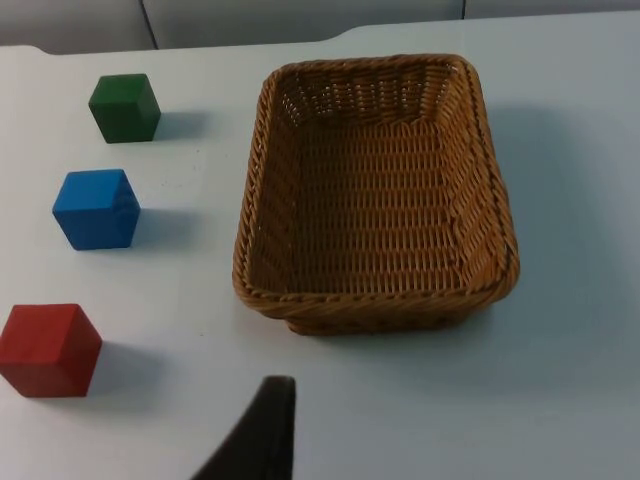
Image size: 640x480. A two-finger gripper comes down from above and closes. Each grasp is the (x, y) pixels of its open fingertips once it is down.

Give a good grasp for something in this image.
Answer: [[85, 126], [165, 116]]

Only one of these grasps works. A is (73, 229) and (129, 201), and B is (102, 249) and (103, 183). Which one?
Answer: B

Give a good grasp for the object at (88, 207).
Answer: [[59, 236], [143, 195]]

